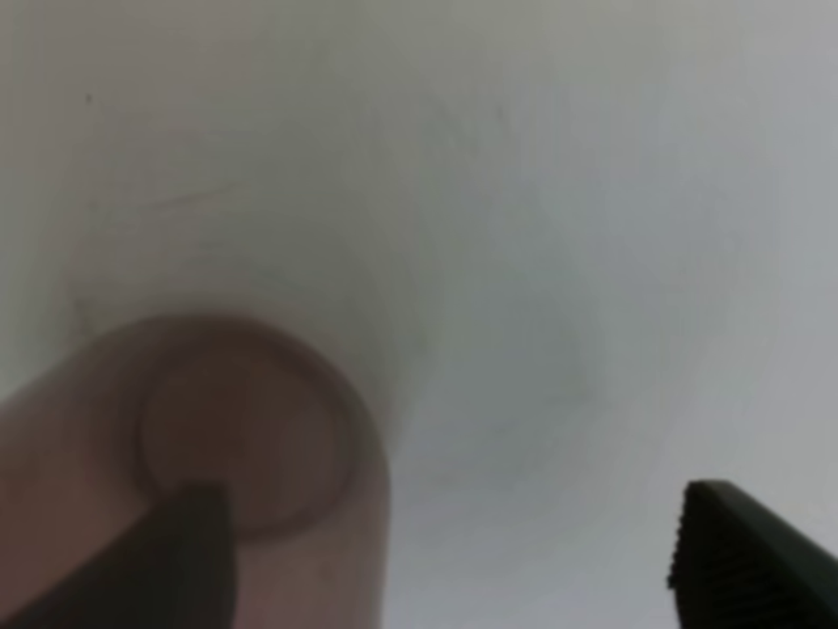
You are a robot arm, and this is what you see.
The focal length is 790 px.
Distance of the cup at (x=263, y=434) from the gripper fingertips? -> 2.0 inches
